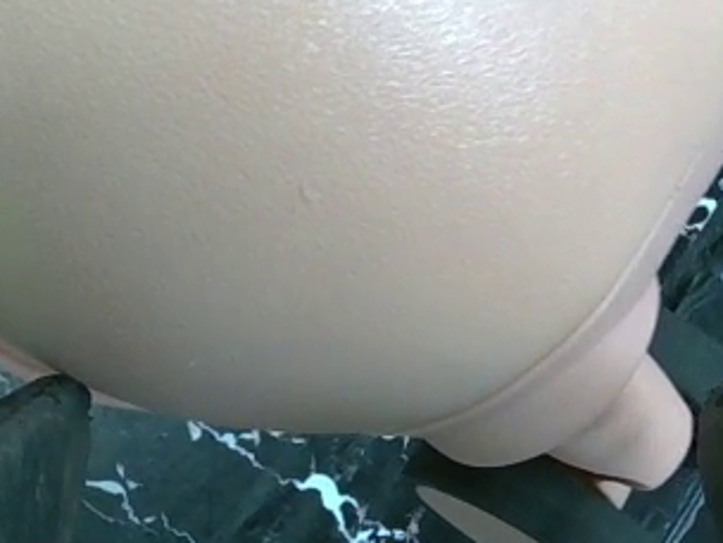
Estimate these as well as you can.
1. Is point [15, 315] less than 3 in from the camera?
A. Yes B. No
B. No
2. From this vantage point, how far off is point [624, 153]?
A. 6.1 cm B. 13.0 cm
B. 13.0 cm
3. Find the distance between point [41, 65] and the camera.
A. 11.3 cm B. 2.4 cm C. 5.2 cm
A. 11.3 cm
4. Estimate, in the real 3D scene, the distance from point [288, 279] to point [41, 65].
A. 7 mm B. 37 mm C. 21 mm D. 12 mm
B. 37 mm
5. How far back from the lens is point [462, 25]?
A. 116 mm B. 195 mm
A. 116 mm
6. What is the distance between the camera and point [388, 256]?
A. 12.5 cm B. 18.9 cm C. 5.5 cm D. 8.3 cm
A. 12.5 cm
